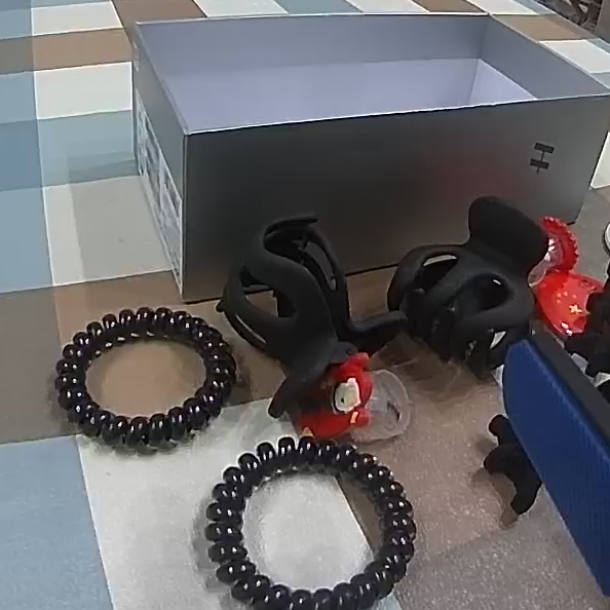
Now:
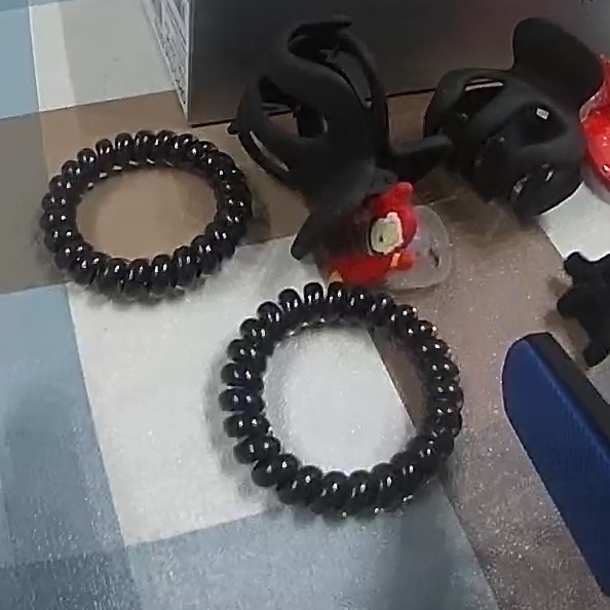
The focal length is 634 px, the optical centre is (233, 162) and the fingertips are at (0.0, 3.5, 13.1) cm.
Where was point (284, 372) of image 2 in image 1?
[261, 510]
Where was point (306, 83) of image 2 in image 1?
[278, 274]
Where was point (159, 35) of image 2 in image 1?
[158, 221]
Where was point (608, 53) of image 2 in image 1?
[564, 217]
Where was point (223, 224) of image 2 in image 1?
[210, 388]
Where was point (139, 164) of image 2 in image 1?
[139, 336]
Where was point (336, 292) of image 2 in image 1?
[306, 444]
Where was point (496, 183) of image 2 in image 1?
[451, 346]
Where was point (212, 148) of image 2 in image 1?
[202, 323]
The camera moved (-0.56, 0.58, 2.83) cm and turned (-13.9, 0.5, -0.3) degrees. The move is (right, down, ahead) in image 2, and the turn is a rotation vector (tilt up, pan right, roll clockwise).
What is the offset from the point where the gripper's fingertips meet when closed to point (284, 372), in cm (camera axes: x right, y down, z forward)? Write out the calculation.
Match in image 1: (261, 510)
Lens distortion: too large to triangulate
Depth ≈ 13.0 cm
Right of the camera ≈ 1.1 cm
Down from the camera ≈ 4.5 cm
From the fingertips = (right, down, depth) - fingertips = (1.1, 4.5, 13.0) - (0.0, 3.5, 13.1) = (1.1, 1.0, -0.1) cm
Between the fingers? yes
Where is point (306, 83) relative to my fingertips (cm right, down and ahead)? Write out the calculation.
Match in image 1: (278, 274)
Lens distortion: small
Corrected for the turn = (278, 274) rotated by (13.9, -0.5, 0.3) degrees = (272, 119)
Shift in y = 119 - 83 = 36 px
Pixels from centre = 119 - 162 = -43 px
Depth = (focal length × move down - pixels from centre × move ahead) / shift = (634 × 0.58 - (-43) × 2.83) / 36 = (367.72 - (-121.69)) / 36 = 489.41 / 36 = 13.6 cm
Right of the camera = (x - centre x) × depth / focal length = (306 - 233) × 13.6 / 634 = 1.6 cm
Down from the camera = (y - centre y) × depth / focal length = (83 - 162) × 13.6 / 634 = -1.7 cm
From the fingertips = (right, down, depth) - fingertips = (1.6, -1.7, 13.6) - (0.0, 3.5, 13.1) = (1.6, -5.2, 0.5) cm
Between the fingers? no
